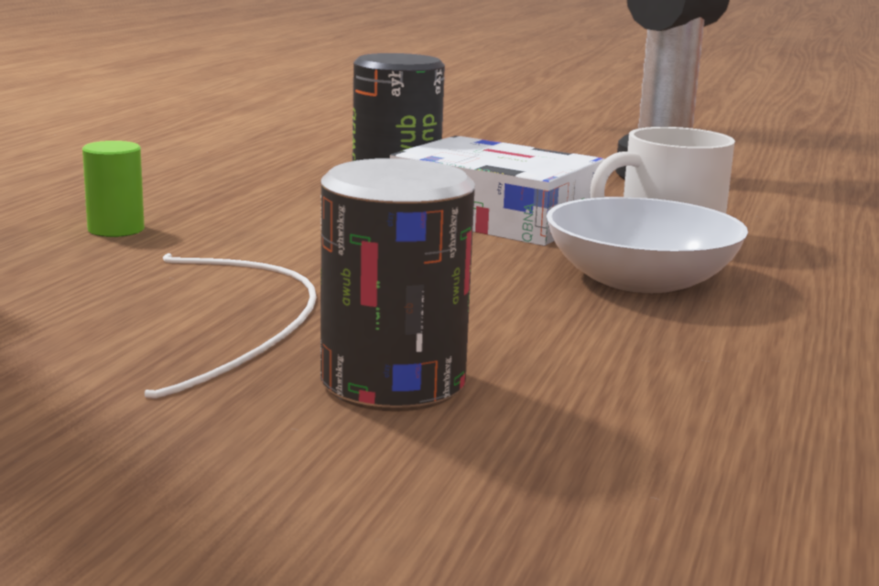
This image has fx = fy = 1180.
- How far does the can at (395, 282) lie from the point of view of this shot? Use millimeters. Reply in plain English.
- The can at (395, 282) lies at roughly 544 mm from the camera.
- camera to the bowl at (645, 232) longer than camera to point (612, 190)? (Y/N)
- N
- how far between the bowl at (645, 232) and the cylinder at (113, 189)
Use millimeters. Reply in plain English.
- Taking depth into account, the bowl at (645, 232) and the cylinder at (113, 189) are 371 mm apart.
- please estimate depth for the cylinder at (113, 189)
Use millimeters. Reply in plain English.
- Judging by eye, the cylinder at (113, 189) is 817 mm from the camera.
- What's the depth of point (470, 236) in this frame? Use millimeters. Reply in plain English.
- From the lens, point (470, 236) is about 564 mm away.
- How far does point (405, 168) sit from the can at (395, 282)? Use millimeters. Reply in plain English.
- The can at (395, 282) and point (405, 168) are 66 mm apart.
